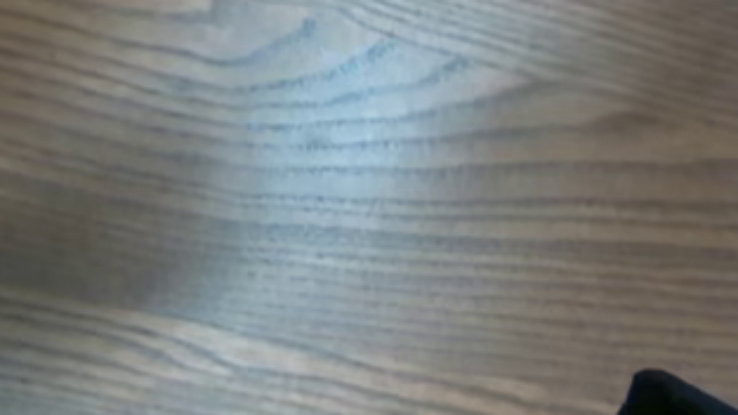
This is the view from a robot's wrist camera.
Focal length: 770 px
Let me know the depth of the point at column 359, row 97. 29.2 centimeters.
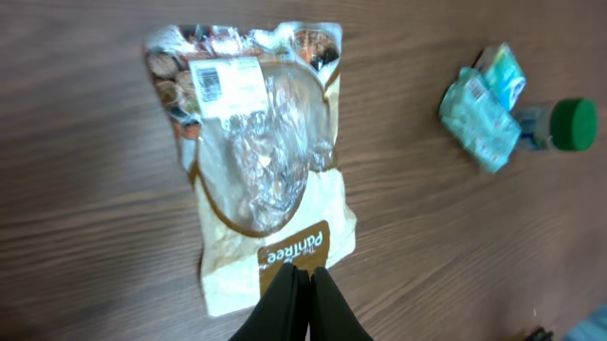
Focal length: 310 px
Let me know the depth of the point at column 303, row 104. 25.0 centimeters.
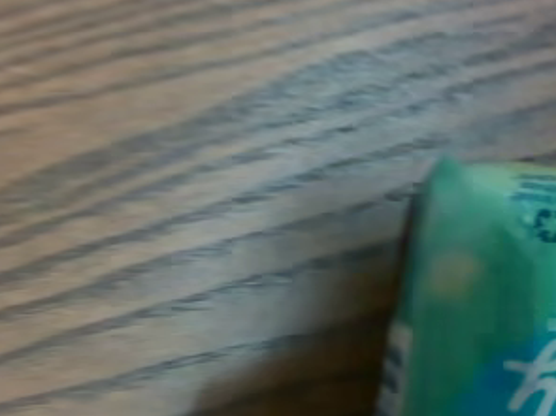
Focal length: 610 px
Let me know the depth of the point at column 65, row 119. 12.5 centimeters.
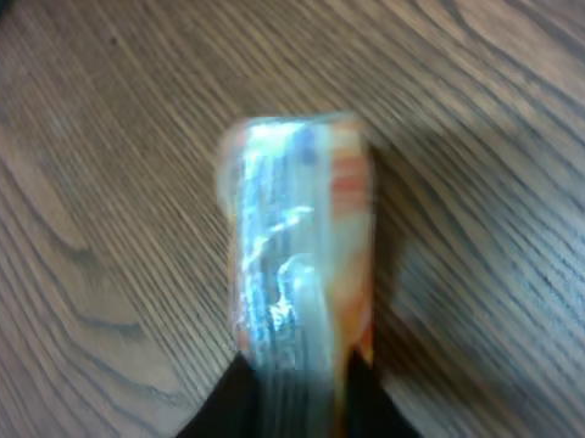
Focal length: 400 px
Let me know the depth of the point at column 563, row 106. 10.1 centimeters.
